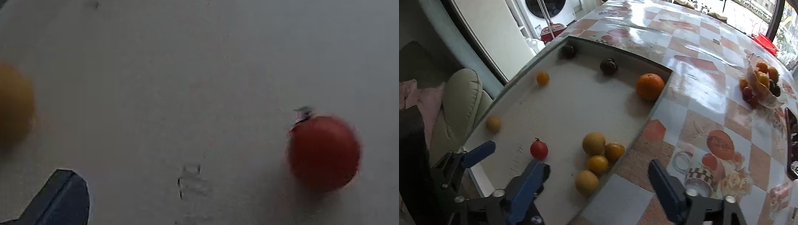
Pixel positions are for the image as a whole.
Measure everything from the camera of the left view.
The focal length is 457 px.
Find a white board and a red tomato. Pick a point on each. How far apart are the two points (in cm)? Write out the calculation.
White board: at (249, 18), depth ≈ 18.0 cm
Red tomato: at (323, 151), depth ≈ 12.8 cm
Gap in the image plane ≈ 4.7 cm
Depth gap = 18.0 - 12.8 = 5.2 cm
Distance = √(gap in the image plane² + depth gap²) = √(4.7² + 5.2²) = 7.0 cm
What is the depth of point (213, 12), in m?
0.181
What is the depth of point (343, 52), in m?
0.173
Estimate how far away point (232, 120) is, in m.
0.155
